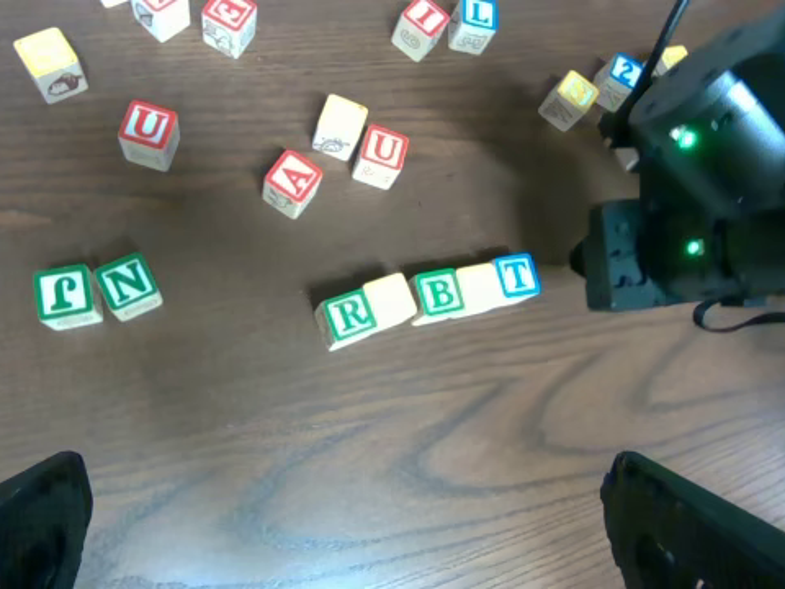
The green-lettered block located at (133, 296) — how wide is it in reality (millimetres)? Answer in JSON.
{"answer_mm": 30}
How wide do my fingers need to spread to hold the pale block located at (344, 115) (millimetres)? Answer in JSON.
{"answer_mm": 30}
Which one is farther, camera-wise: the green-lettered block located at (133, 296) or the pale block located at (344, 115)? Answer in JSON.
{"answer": "pale block"}
